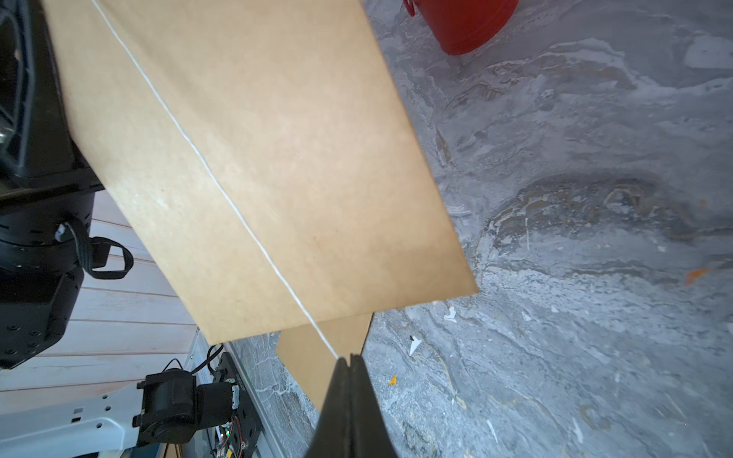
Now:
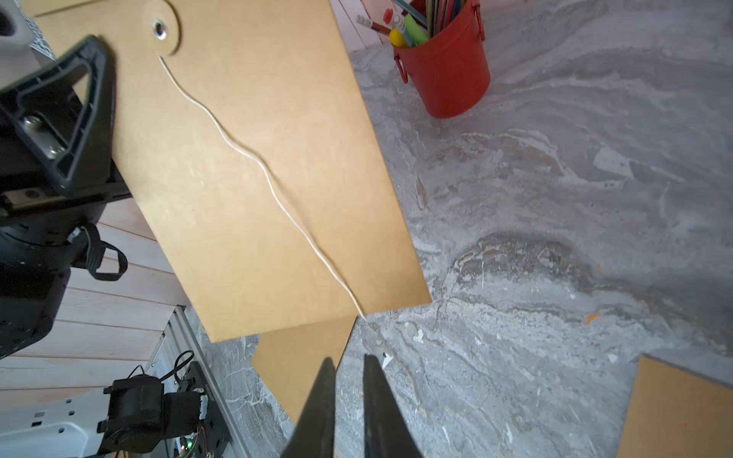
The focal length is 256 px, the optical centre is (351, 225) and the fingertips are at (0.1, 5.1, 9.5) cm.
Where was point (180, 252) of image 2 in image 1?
[159, 243]
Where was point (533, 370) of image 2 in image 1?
[607, 349]
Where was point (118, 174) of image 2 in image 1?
[82, 157]
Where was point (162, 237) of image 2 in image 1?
[137, 227]
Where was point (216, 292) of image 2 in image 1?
[205, 289]
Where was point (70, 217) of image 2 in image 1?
[49, 213]
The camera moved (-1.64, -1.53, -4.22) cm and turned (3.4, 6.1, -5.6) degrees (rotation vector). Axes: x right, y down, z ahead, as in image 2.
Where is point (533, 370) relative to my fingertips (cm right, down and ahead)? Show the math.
Same point in image 1: (607, 349)
Lens distortion: small
Without the rotation = (607, 349) rotated by (-3.4, -6.1, 5.6) degrees = (552, 378)
Parallax in x = 552 - 533 = 19 px
Pixels from centre = 552 - 351 = 201 px
Depth = (focal length * move right - pixels from centre * move ahead) / parallax = (256 * (-1.64) - 201 * (-4.22)) / 19 = (-419.84 - (-848.22)) / 19 = 428.38 / 19 = 22.5 cm
Right of the camera: about 16.0 cm
Down from the camera: about 11.8 cm
Offset = (right, down, depth) - fingertips = (16.0, 11.8, 22.5) - (0.1, 5.1, 9.5) = (15.9, 6.7, 13.0) cm
Between the fingers? no
